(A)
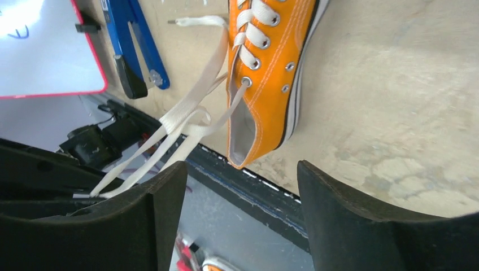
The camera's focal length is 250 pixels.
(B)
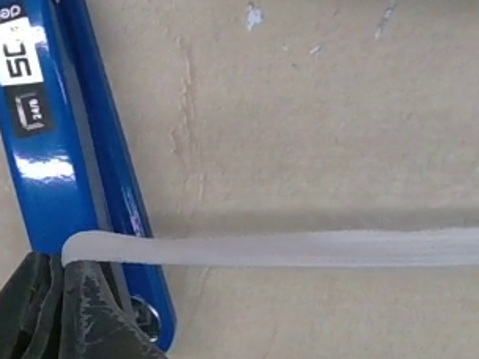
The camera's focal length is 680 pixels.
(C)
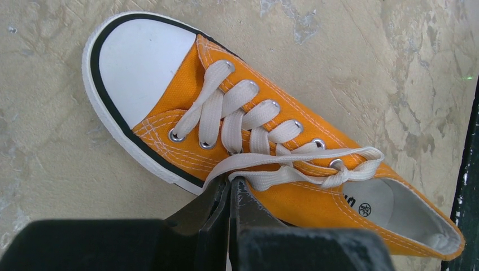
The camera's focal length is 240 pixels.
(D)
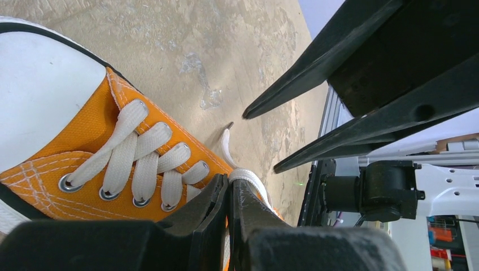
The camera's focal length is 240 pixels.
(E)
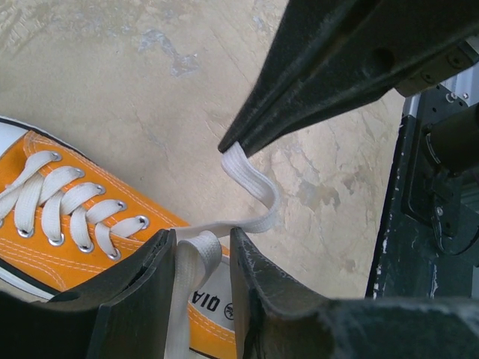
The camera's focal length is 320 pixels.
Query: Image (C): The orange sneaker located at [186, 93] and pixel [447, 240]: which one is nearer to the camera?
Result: orange sneaker located at [186, 93]
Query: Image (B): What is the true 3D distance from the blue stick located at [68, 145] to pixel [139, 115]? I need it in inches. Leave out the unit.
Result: 1.8
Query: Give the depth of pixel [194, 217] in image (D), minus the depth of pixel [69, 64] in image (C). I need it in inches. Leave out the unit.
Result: -2.6
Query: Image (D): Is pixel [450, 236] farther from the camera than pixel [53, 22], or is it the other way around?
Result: pixel [450, 236]
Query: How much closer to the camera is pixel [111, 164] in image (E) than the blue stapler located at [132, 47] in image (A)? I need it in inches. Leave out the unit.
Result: 3.7
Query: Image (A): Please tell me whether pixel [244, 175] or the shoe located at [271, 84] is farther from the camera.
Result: pixel [244, 175]
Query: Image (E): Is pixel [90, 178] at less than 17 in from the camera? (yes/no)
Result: yes
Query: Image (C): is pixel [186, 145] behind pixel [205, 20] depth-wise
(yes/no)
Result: no
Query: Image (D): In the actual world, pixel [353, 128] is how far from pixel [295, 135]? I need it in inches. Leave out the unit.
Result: 10.6
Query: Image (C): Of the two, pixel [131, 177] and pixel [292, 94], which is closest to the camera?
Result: pixel [131, 177]
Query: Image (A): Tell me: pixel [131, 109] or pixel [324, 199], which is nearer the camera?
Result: pixel [324, 199]
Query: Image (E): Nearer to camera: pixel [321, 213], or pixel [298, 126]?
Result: pixel [298, 126]
